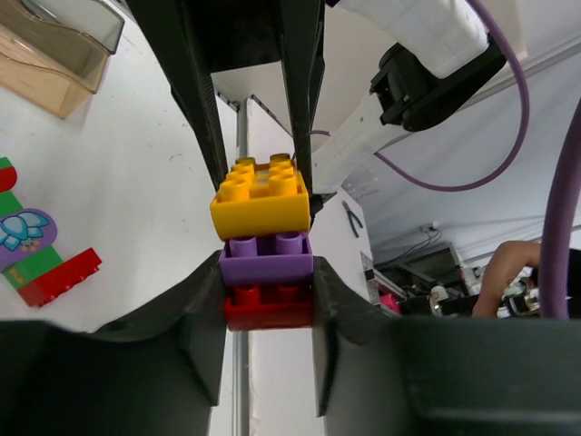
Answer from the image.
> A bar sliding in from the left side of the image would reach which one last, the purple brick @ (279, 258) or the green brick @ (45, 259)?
the purple brick
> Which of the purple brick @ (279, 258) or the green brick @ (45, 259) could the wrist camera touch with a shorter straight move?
the purple brick
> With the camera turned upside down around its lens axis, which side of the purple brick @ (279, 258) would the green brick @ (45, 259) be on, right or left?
right
